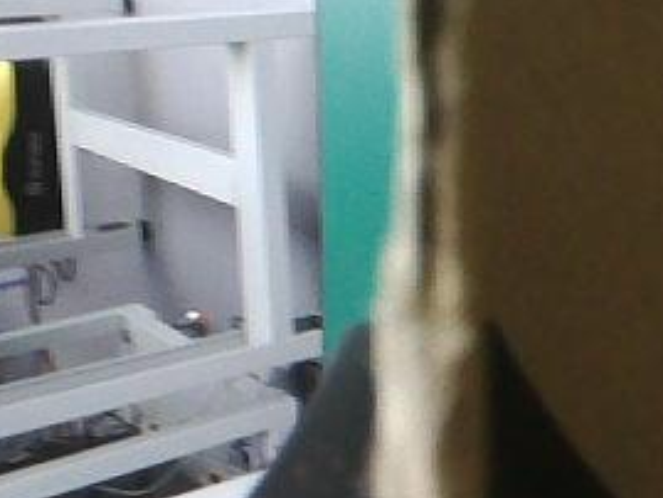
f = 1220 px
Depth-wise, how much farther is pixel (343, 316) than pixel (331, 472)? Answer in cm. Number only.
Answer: 48.0
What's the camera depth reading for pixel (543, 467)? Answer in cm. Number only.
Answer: 9.0
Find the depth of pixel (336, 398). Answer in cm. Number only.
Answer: 10.1
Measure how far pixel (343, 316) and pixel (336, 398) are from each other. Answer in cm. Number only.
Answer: 47.0
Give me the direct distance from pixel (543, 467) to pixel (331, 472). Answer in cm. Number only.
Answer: 1.5
